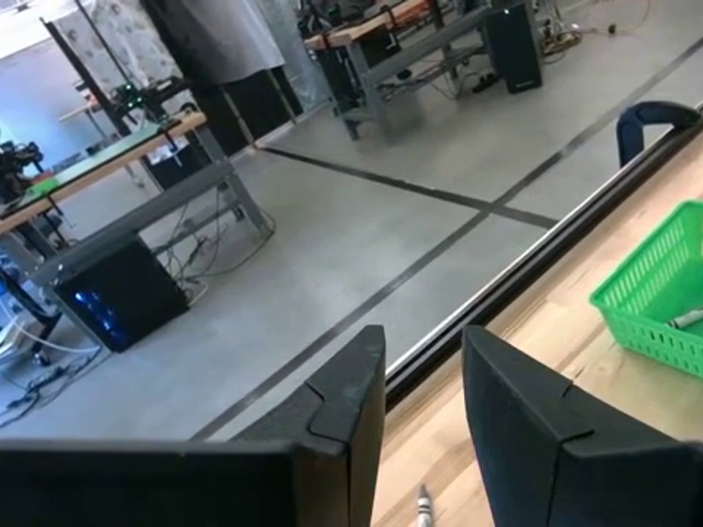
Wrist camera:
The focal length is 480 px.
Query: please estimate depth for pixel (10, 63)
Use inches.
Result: About 147.6in from the camera.
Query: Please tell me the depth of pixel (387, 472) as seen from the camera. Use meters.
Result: 0.383m from the camera.
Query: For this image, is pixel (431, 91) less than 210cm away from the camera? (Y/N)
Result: N
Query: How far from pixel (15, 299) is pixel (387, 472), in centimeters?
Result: It comes to 368.6cm.
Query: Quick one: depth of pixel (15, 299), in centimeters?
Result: It's 329.5cm away.
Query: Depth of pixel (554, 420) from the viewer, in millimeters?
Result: Looks like 61mm.
